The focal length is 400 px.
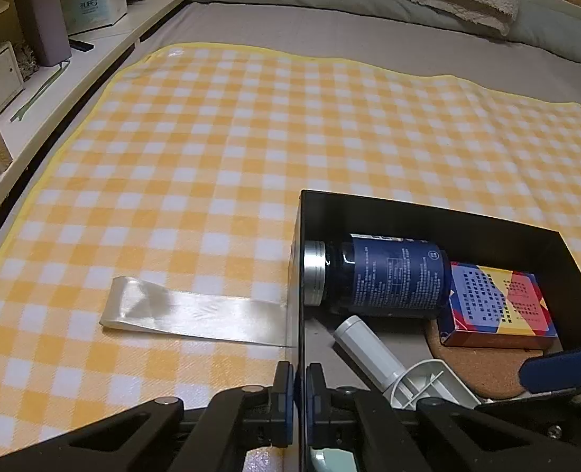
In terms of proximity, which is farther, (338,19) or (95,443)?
(338,19)

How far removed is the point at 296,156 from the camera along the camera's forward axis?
378 millimetres

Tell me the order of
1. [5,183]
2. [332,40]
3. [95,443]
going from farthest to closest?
1. [332,40]
2. [5,183]
3. [95,443]

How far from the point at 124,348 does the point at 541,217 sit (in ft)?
1.321

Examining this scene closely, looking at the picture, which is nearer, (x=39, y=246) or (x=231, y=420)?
(x=231, y=420)

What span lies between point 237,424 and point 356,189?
0.294 m

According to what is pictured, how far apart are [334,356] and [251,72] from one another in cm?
40.6

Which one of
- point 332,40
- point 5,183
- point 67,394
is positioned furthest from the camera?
point 332,40

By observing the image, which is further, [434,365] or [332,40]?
[332,40]

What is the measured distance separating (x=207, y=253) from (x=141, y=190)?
94 mm

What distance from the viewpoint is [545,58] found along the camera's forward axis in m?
0.749

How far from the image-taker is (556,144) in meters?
0.467

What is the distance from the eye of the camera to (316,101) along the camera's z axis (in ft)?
1.521

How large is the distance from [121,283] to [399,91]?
44.8cm

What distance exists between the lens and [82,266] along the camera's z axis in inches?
10.14

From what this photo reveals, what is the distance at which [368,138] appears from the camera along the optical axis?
0.420 m

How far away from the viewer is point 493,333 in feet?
0.733

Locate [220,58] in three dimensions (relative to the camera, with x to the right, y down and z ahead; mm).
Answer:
(-98, -253, 512)

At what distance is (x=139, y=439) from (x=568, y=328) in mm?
272

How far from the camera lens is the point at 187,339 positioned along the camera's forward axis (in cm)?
22.8

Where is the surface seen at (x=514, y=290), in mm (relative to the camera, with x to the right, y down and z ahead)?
(163, 36, 252)

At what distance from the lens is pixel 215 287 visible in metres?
0.260

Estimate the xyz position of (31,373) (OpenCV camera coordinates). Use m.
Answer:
(-0.163, 0.081, 0.196)
